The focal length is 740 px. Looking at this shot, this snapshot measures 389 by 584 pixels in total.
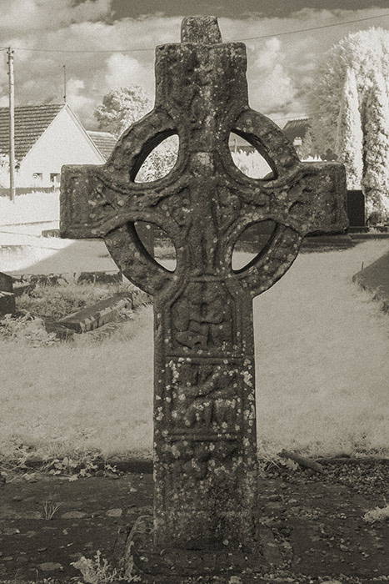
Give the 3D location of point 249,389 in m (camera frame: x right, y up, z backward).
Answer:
(0.23, -0.41, -3.11)

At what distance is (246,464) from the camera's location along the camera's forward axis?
10.2 ft

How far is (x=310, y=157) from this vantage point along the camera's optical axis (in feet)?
138

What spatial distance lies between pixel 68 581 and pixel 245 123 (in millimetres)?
1959

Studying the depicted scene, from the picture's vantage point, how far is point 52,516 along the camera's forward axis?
3473 mm

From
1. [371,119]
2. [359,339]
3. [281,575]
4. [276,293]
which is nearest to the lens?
[281,575]

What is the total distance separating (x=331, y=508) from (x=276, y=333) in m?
3.92

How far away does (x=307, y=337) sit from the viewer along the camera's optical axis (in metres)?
7.33

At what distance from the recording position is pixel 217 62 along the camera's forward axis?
3.00 meters

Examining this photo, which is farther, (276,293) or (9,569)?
(276,293)

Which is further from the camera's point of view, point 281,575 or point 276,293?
point 276,293

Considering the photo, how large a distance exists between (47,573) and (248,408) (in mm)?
1045

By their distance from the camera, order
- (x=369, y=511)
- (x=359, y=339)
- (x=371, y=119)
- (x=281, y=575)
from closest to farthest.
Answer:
(x=281, y=575), (x=369, y=511), (x=359, y=339), (x=371, y=119)

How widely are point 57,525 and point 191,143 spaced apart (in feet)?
5.99

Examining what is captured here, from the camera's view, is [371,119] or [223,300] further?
[371,119]

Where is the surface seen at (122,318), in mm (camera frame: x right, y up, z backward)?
(-806, -295, -8297)

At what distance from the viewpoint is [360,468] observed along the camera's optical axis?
418 centimetres

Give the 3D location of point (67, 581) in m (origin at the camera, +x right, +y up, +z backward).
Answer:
(-0.50, -1.13, -2.87)

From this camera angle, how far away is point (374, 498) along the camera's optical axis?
147 inches

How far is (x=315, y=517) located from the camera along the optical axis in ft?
11.4

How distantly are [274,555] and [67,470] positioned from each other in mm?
1547

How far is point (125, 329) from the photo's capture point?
7715 millimetres

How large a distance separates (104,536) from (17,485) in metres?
0.85
